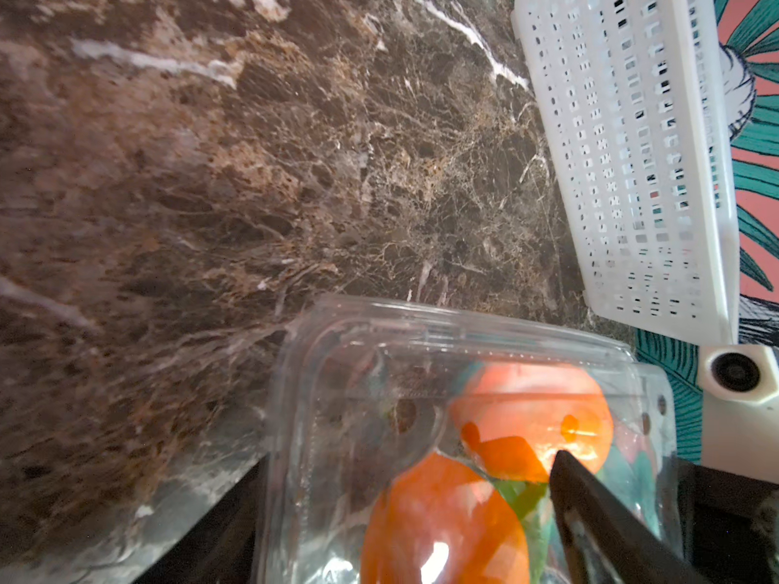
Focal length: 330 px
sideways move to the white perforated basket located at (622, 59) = right 133 mm
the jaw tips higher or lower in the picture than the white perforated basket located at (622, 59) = lower
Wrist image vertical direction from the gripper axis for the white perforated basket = up
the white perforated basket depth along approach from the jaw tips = 184 mm
